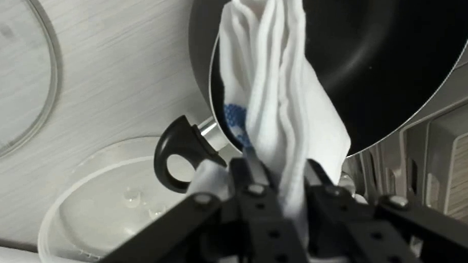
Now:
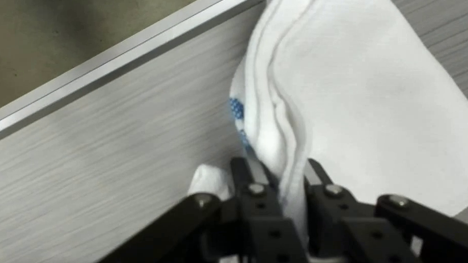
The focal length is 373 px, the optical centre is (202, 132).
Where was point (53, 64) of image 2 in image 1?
out of view
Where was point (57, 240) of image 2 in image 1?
out of view
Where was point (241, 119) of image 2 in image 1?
moved
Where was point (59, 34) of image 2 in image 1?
out of view
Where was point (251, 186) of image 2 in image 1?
on the gripper
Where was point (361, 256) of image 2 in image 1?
on the gripper
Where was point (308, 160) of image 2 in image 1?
moved
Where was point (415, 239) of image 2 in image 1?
on the gripper
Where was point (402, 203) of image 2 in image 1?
on the gripper
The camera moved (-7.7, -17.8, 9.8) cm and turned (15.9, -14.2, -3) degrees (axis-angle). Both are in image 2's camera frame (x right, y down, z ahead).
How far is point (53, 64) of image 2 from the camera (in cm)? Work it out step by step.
In image 1: out of view, so can't triangulate
Depth by eye ≈ 110.3 cm
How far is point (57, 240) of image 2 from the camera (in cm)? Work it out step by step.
In image 1: out of view, so can't triangulate
Depth by eye ≈ 23.3 cm
